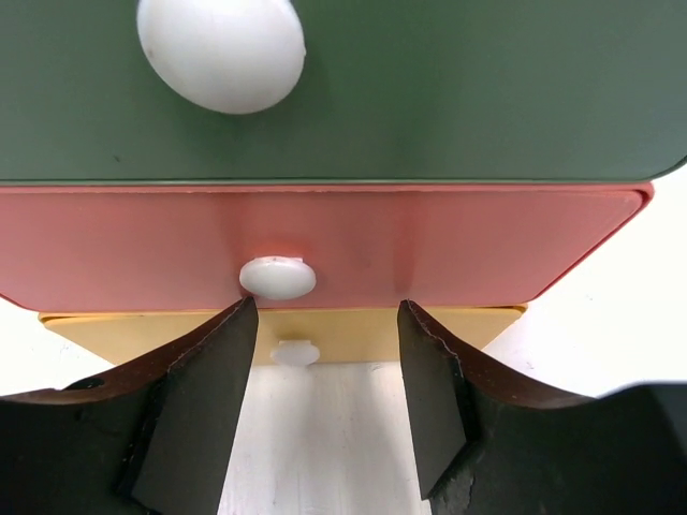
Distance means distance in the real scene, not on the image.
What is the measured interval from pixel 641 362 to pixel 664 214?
113 mm

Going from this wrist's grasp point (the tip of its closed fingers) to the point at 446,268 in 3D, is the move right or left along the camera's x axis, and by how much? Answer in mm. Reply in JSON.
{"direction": "right", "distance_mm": 36}

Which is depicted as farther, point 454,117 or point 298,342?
point 298,342

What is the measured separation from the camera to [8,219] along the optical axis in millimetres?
95

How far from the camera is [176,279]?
0.124 m

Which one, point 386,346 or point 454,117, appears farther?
point 386,346

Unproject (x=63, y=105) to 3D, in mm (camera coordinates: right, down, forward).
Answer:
(-47, -27, 70)

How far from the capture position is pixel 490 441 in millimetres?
58

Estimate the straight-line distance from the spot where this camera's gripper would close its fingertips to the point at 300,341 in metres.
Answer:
0.031

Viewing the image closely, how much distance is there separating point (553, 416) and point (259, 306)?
113 mm

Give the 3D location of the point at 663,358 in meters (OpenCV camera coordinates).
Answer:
(0.177, 0.053, 0.230)

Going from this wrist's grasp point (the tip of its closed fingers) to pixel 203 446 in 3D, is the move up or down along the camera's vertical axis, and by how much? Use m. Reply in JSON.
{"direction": "down", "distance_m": 0.026}

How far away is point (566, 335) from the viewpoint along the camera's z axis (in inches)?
9.26

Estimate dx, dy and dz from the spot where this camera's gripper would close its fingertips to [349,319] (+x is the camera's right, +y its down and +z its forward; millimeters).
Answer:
(8, 4, 6)

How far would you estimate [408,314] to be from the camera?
13.1 centimetres

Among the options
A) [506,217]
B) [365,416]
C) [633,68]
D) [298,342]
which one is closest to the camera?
[633,68]

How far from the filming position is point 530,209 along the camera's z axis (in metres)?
0.099

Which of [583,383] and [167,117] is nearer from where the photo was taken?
[167,117]

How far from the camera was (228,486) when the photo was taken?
0.192m

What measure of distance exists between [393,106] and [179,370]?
65mm

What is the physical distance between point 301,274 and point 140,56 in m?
0.066

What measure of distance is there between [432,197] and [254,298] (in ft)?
0.235

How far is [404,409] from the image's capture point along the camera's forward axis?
0.212m

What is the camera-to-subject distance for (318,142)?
0.079 m

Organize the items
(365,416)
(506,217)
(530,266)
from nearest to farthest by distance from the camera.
(506,217) → (530,266) → (365,416)

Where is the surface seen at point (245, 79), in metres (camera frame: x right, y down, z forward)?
(-0.013, -0.025, 0.057)

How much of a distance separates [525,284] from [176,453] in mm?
109
